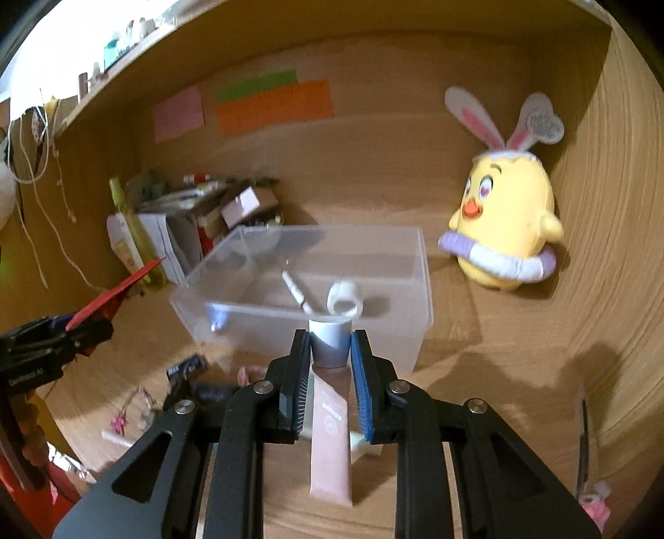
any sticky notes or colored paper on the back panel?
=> yes, pink, green and orange
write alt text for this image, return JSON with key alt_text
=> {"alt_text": "Wrist view of a black gripper holding a tube by its white cap, with a clear plastic bin and a yellow chick plush with bunny ears behind it"}
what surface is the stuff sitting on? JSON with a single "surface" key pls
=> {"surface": "light wood-grain desktop"}
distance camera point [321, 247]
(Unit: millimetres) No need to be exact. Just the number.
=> 343
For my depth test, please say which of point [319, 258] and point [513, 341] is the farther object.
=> point [319, 258]
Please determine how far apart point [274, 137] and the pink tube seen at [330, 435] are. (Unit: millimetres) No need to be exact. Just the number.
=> 418
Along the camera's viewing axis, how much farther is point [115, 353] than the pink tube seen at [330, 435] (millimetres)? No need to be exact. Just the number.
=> 176
